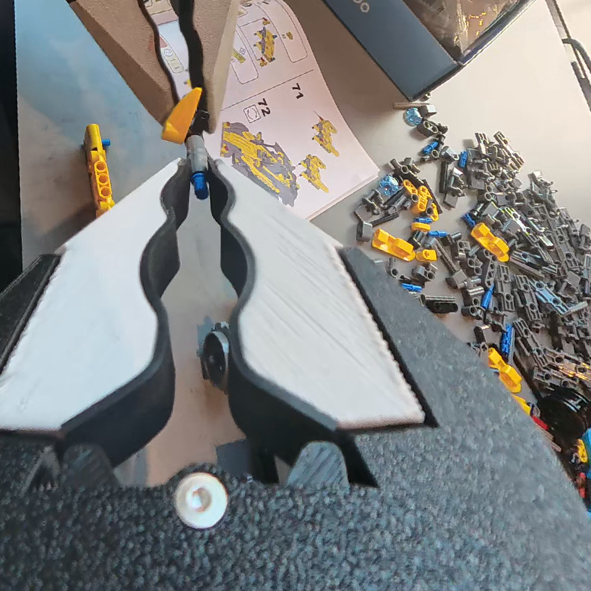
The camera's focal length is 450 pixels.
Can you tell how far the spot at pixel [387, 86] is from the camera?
39.7 centimetres
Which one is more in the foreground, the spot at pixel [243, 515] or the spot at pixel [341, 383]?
the spot at pixel [243, 515]
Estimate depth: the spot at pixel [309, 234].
10.4 centimetres
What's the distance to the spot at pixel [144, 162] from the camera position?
27.5 centimetres
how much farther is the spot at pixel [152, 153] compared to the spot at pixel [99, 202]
3.9 centimetres
